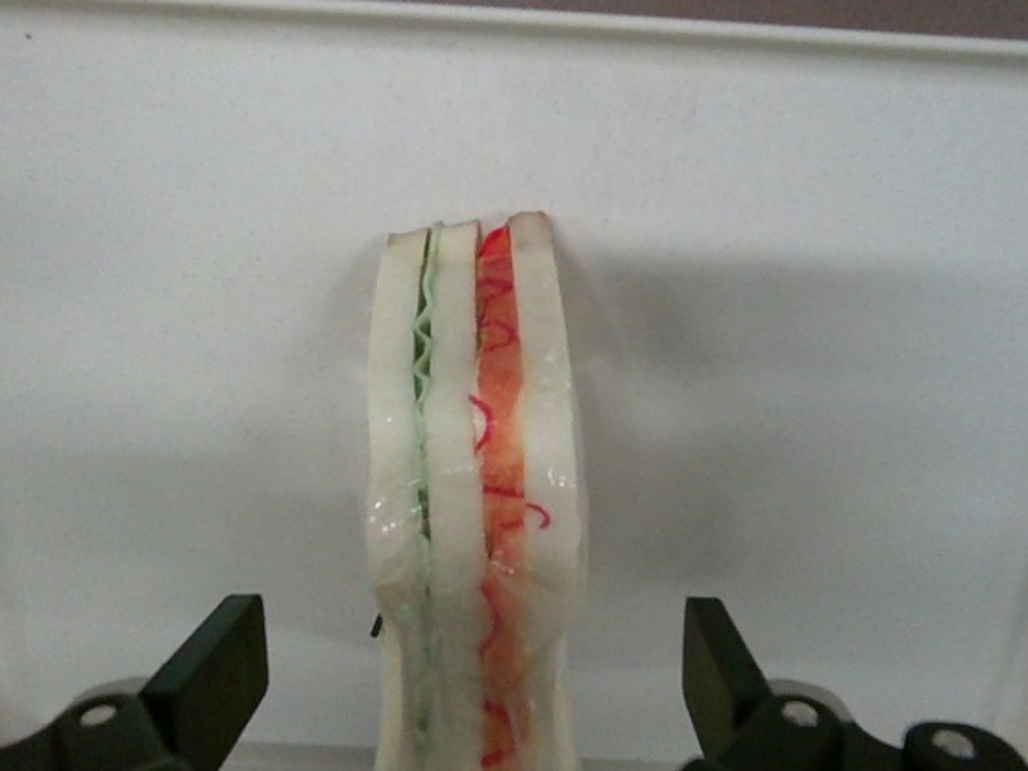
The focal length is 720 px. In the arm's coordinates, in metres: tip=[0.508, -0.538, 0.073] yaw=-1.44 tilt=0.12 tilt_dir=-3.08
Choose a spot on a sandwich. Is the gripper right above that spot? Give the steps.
Sandwich: at (477, 516)
Where the gripper would land: (480, 607)
Offset right in the image ≈ 0.002 m
Offset up in the image ≈ 0.030 m
Image right, in the arm's axes = (cos(yaw), sin(yaw)) = (cos(-1.44), sin(-1.44)) = (0.130, -0.991)
Image up, in the arm's axes = (-sin(yaw), cos(yaw)) = (0.991, 0.130)
Move = offset right * image right + offset up * image up = 0.002 * (0.130, -0.991) + 0.030 * (0.991, 0.130) = (0.030, 0.002) m
New position = tip + move = (0.508, -0.538) + (0.030, 0.002) = (0.538, -0.536) m
Length of the move = sqrt(0.030^2 + 0.002^2) = 0.030 m
Lined up (within 0.02 m)? 0.030 >= 0.02, so no
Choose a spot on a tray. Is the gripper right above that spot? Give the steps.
Tray: at (862, 387)
Where the gripper would land: (480, 607)
Offset right in the image ≈ 0.113 m
Offset up in the image ≈ 0.031 m
Image right, in the arm's axes = (cos(yaw), sin(yaw)) = (cos(-1.44), sin(-1.44)) = (0.130, -0.991)
Image up, in the arm's axes = (-sin(yaw), cos(yaw)) = (0.991, 0.130)
Move = offset right * image right + offset up * image up = 0.113 * (0.130, -0.991) + 0.031 * (0.991, 0.130) = (0.045, -0.108) m
New position = tip + move = (0.508, -0.538) + (0.045, -0.108) = (0.553, -0.646) m
Length of the move = sqrt(0.045^2 + (-0.108)^2) = 0.117 m
Lined up (within 0.02 m)? 0.117 >= 0.02, so no
